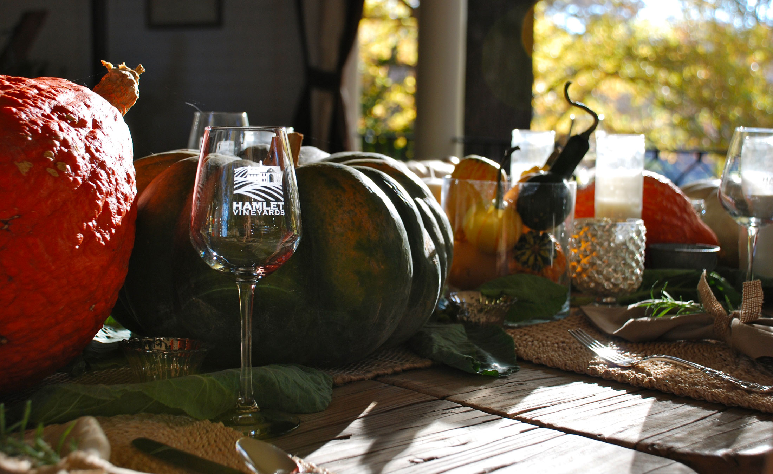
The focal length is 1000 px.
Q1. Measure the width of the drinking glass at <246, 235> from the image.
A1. ~8.3 cm

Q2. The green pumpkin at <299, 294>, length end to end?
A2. ~28.4 cm

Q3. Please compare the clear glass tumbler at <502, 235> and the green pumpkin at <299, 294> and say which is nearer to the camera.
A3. the green pumpkin

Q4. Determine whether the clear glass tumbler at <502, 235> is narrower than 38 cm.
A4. yes

